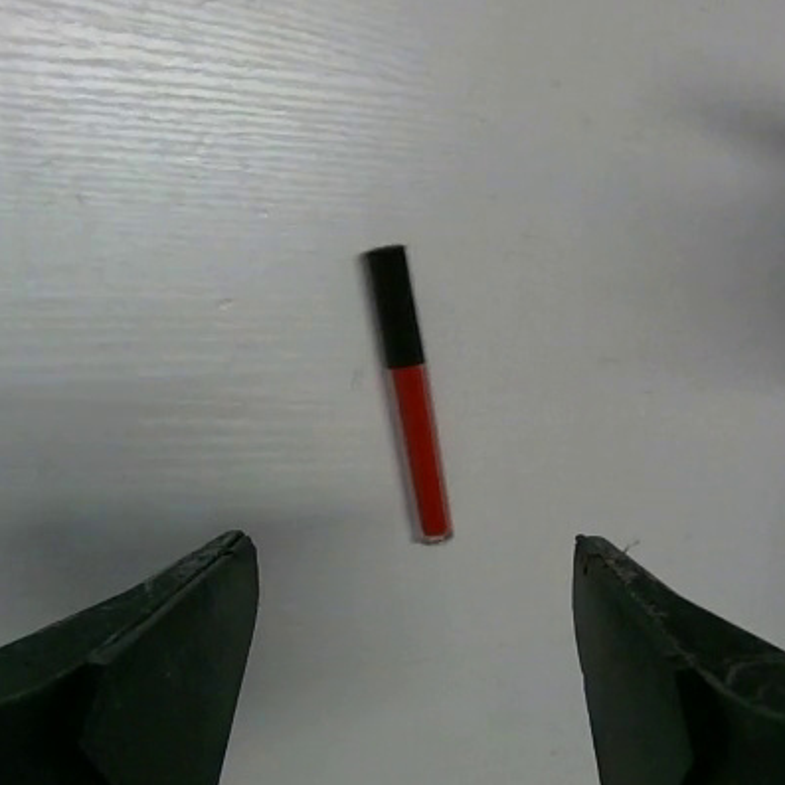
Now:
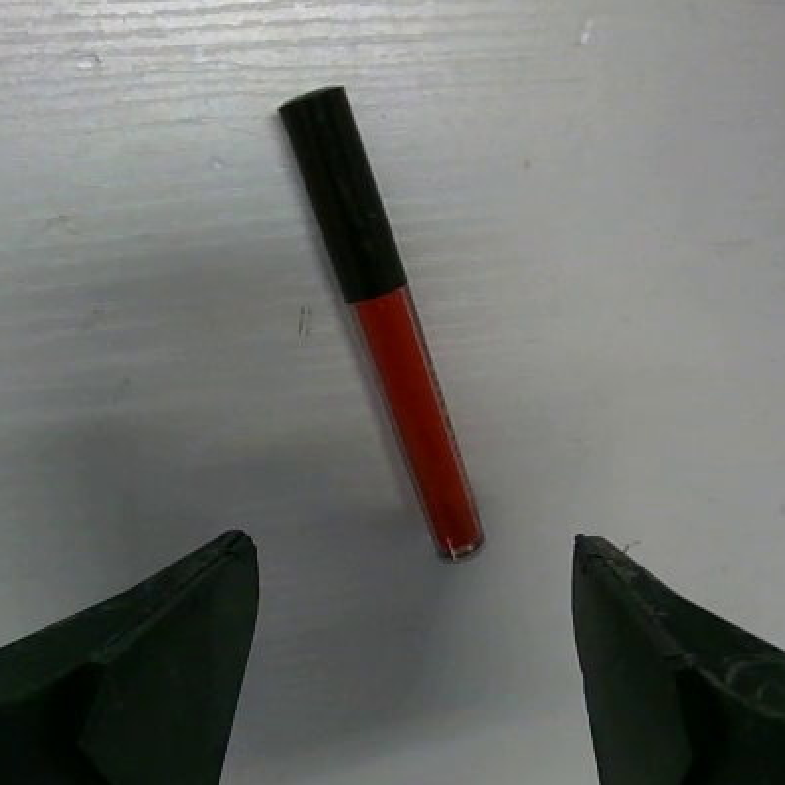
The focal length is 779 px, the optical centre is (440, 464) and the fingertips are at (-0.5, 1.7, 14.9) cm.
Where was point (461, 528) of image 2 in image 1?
[439, 523]
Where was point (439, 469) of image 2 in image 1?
[431, 479]
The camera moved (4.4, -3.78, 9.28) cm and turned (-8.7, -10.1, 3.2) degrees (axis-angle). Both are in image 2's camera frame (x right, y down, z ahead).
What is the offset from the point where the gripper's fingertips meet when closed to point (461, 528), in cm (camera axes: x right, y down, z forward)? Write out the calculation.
Same point in image 1: (439, 523)
Lens distortion: small
Corrected for the turn = (439, 523) rotated by (8.7, 10.1, -3.2) degrees = (578, 400)
Disparity in y = 400 - 528 = -128 px
Pixels from centre = 400 - 464 = -64 px
Depth = (focal length * move down - pixels from centre * move ahead) / disparity = (779 * (-3.78) - (-64) * 9.28) / (-128) = (-2944.62 - (-593.92)) / (-128) = -2350.7 / (-128) = 18.4 cm
Right of the camera = (x - centre x) * depth / focal length = (461 - 440) * 18.4 / 779 = 0.5 cm
Down from the camera = (y - centre y) * depth / focal length = (528 - 464) * 18.4 / 779 = 1.5 cm
Offset = (right, down, depth) - fingertips = (0.5, 1.5, 18.4) - (-0.5, 1.7, 14.9) = (1.0, -0.2, 3.5) cm
Is that point where the fingertips would close? no
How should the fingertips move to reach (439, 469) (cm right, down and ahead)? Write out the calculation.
Same point in image 1: (431, 479)
Lens distortion: small
Corrected for the turn = (431, 479) rotated by (8.7, 10.1, -3.2) degrees = (568, 356)
Disparity in x = 568 - 439 = 129 px
Pixels from centre = 568 - 440 = 128 px
Depth = (focal length * move right - pixels from centre * move ahead) / disparity = (779 * 4.4 - 128 * 9.28) / 129 = (3427.6 - 1187.84) / 129 = 2239.76 / 129 = 17.4 cm
Right of the camera = (x - centre x) * depth / focal length = (439 - 440) * 17.4 / 779 = 0.0 cm
Down from the camera = (y - centre y) * depth / focal length = (469 - 464) * 17.4 / 779 = 0.1 cm
Offset = (right, down, depth) - fingertips = (0.0, 0.1, 17.4) - (-0.5, 1.7, 14.9) = (0.5, -1.6, 2.5) cm
Is that point where the fingertips would close? no
